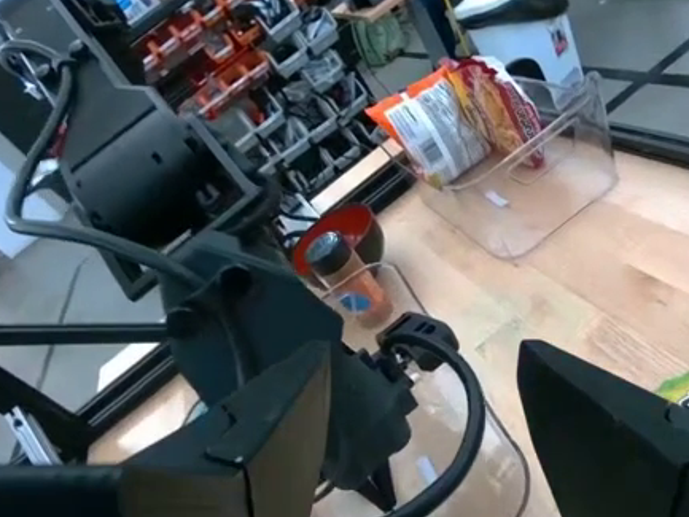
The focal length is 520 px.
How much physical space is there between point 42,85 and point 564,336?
0.397m

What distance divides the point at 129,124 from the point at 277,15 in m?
1.985

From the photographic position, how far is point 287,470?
7.3 centimetres

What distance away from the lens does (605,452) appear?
7.0 cm

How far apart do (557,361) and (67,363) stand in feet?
12.190

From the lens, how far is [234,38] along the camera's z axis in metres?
2.070

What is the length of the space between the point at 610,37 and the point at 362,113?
1.332m

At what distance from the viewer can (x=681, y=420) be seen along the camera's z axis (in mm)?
65

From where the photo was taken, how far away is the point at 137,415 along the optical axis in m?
0.687

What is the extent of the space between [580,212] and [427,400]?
0.772 feet

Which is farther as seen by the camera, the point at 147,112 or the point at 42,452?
the point at 42,452

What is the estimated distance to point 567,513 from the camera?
82mm

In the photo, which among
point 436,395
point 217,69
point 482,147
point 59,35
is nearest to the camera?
point 59,35

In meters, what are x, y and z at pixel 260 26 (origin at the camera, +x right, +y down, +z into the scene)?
(-0.326, -0.909, 2.052)

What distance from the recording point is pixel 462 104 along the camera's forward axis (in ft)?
1.977

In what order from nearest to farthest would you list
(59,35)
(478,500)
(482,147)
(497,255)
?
(59,35), (478,500), (497,255), (482,147)

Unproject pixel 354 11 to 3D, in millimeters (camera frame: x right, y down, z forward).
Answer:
(45, -1051, 2212)

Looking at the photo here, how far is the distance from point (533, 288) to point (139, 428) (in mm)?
516

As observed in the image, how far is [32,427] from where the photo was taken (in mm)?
644

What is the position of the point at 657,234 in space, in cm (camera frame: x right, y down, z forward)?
(26.3, -2.0, 41.4)

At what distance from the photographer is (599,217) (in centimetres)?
46.7

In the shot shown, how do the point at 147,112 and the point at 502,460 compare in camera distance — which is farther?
the point at 502,460

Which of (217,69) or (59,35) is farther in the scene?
(217,69)
